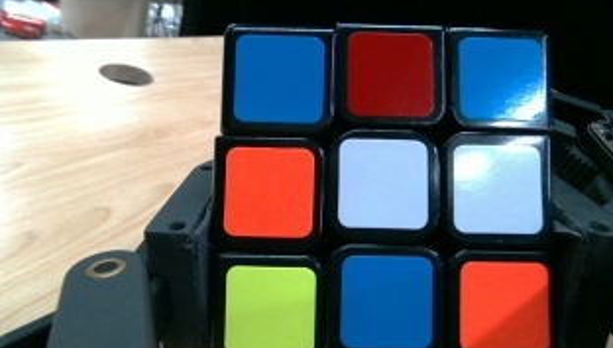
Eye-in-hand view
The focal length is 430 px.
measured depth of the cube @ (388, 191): 7.9cm
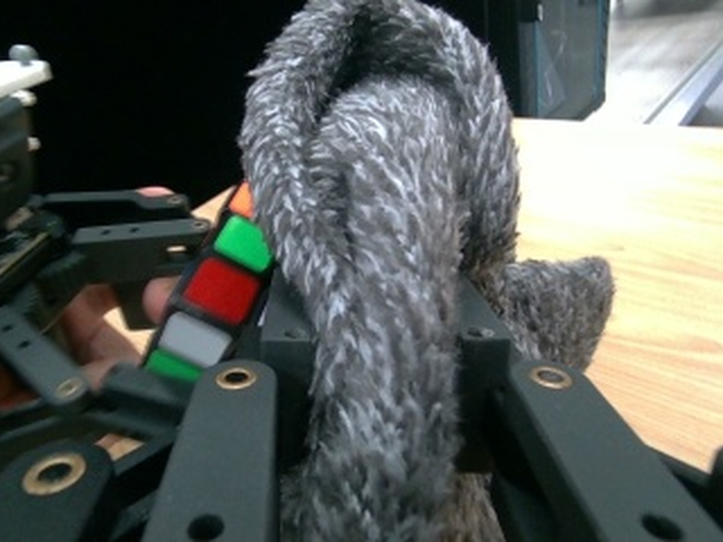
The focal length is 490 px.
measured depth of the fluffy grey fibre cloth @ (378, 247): 7.6cm
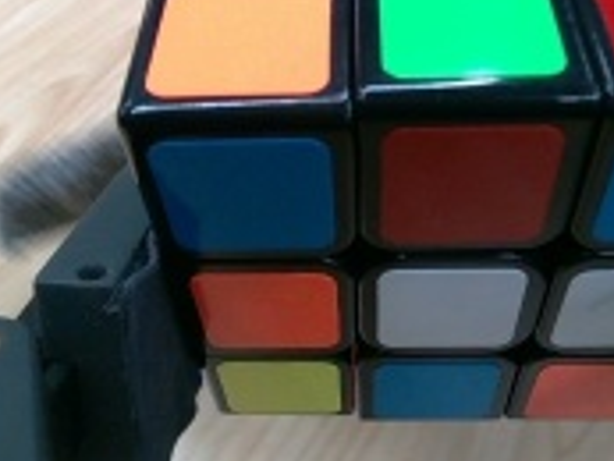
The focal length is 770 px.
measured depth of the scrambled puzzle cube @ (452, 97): 6.5cm
